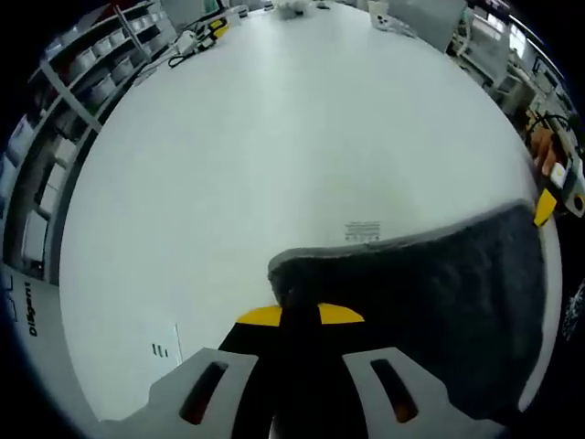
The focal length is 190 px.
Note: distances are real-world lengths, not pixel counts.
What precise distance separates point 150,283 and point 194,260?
2.76 inches

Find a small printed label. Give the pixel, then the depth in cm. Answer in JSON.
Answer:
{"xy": [362, 230], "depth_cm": 14.2}

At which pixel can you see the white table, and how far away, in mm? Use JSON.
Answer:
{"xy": [274, 155], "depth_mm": 178}

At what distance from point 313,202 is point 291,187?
0.079 feet

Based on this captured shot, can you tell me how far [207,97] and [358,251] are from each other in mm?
316

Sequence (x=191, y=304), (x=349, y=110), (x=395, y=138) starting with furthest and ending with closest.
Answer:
(x=349, y=110) → (x=395, y=138) → (x=191, y=304)

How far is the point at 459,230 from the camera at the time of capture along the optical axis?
11.9 centimetres

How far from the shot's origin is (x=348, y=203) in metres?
0.151

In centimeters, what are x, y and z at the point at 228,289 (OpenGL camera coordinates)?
(-5.4, -5.6, -14.2)

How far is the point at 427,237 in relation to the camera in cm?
12.6

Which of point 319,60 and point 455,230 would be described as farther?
point 319,60

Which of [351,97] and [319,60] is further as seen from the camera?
[319,60]

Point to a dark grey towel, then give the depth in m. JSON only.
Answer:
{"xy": [430, 302], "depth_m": 0.106}

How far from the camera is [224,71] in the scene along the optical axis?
27.9 cm

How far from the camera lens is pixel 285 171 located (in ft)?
0.558

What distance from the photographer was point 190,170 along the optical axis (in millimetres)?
193

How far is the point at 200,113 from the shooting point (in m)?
0.233

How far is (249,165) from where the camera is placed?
17.9cm

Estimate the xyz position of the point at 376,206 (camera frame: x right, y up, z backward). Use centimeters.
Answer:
(6.4, 1.0, -14.6)

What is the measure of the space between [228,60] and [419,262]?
0.484 meters
